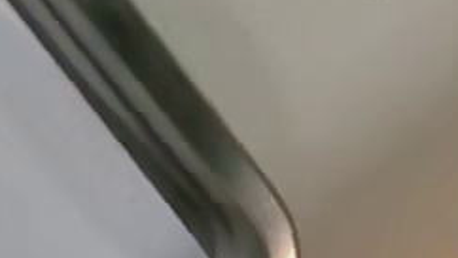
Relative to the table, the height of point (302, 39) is 0.0 cm.
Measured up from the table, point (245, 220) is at 2.8 cm.
